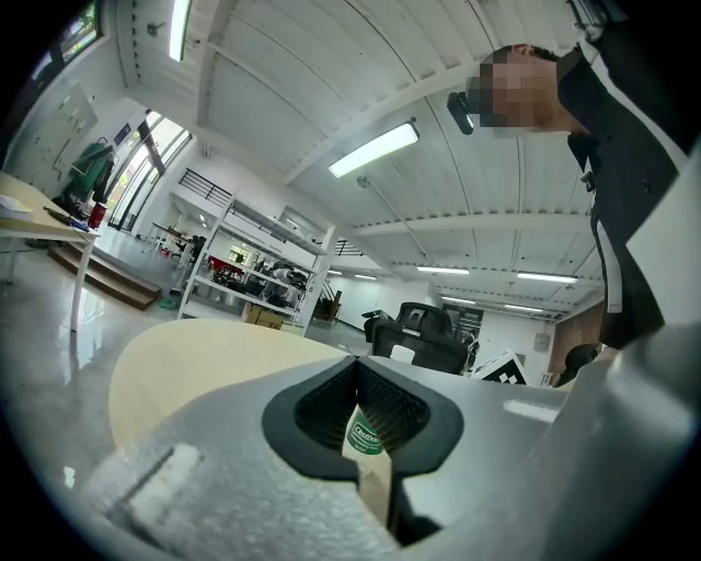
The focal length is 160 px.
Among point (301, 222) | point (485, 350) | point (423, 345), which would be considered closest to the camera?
point (423, 345)

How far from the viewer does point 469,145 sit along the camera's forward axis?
1204 mm

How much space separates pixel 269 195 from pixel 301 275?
5.89 metres

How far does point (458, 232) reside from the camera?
2.61m

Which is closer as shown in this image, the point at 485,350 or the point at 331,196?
the point at 331,196

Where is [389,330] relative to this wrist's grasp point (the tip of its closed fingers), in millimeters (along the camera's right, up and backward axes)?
(191, -236, -739)

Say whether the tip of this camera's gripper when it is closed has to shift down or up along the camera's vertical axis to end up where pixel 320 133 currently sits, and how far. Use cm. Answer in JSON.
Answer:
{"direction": "up", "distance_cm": 186.8}

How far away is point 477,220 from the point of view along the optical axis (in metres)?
2.02

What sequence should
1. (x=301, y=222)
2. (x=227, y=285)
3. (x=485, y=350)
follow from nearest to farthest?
(x=227, y=285) → (x=485, y=350) → (x=301, y=222)

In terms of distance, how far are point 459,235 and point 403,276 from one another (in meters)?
2.89

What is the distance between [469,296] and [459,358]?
5784 millimetres

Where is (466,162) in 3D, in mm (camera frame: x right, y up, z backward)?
(1269, 1271, -1411)

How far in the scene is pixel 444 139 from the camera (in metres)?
1.28

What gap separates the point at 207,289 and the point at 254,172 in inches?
128.83

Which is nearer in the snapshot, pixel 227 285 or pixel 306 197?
pixel 227 285

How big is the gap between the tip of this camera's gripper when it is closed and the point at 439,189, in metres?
2.50

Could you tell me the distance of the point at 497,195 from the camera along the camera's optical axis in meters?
1.57

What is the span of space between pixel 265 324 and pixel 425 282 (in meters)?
4.75

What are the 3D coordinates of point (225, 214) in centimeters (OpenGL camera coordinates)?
(-173.6, 85.1, -185.4)

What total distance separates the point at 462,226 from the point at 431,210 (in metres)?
0.55

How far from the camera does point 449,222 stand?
7.598 feet

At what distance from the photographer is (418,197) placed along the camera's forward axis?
7.384 feet

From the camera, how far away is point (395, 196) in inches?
95.23

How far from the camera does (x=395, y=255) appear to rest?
4.54 metres

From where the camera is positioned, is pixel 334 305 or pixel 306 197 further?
pixel 334 305

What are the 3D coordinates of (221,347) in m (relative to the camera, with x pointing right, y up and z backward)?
(-0.466, -0.256, -0.474)

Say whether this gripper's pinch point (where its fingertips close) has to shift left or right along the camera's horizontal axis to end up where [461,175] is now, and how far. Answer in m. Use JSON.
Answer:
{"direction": "right", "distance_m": 1.311}
